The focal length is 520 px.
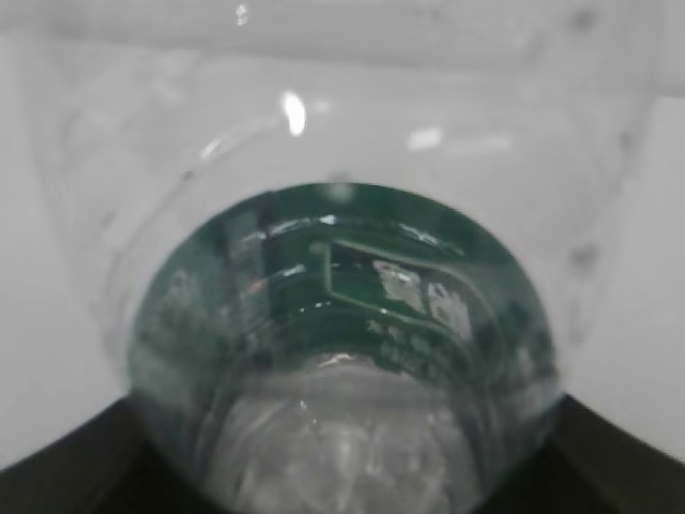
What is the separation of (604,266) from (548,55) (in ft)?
0.638

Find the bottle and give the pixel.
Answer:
[344,268]

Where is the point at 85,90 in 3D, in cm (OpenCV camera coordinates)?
(-14.3, -8.1, 29.1)

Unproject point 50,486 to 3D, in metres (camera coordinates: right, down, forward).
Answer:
(-0.035, 0.030, 0.064)

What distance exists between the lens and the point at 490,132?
0.283m

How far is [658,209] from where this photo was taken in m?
0.235

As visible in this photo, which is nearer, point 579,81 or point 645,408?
point 645,408

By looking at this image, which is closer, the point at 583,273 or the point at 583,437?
the point at 583,437

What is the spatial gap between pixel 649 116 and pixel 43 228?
317mm

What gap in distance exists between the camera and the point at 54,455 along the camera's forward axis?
0.071 meters

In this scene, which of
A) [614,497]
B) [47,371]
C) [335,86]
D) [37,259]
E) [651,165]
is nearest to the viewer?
[614,497]

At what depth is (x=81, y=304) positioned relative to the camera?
17.6 centimetres

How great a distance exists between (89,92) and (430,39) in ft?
0.692

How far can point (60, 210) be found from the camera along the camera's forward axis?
21.4 cm

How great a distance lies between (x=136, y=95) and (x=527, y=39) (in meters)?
0.244

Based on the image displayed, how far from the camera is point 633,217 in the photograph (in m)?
0.229

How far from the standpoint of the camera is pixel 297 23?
0.352 meters

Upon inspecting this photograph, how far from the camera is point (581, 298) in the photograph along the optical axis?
190 mm
